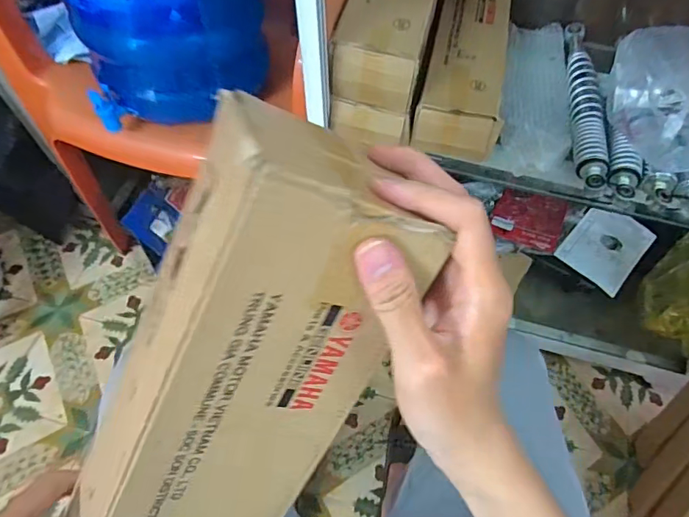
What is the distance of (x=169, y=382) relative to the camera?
0.234 meters

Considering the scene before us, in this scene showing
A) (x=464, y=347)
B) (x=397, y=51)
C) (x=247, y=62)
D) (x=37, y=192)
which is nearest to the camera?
(x=464, y=347)

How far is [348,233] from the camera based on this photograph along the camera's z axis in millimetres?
220

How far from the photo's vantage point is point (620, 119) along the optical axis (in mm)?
640

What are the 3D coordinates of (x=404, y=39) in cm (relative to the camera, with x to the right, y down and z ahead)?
(7.2, -25.6, 56.9)

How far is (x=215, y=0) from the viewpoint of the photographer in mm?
661

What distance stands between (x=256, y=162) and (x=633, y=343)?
1014mm

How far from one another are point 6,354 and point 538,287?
104.6cm

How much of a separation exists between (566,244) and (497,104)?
472 millimetres

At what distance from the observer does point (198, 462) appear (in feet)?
0.892

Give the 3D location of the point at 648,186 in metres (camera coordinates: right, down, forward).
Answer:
(0.404, -0.096, 0.620)

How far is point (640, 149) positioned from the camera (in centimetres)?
62.5

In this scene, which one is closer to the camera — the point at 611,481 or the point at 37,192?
the point at 611,481

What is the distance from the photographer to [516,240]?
3.074 feet

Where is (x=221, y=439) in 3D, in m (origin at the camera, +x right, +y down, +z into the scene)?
(-0.062, 0.093, 0.268)

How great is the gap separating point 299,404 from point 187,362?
0.230 ft

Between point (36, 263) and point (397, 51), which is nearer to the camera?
point (397, 51)

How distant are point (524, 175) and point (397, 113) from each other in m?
0.196

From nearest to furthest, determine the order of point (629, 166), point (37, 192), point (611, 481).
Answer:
point (629, 166) < point (611, 481) < point (37, 192)

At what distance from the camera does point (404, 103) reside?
591 mm

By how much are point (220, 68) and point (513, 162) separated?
1.446ft

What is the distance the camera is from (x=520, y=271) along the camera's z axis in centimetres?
95.5
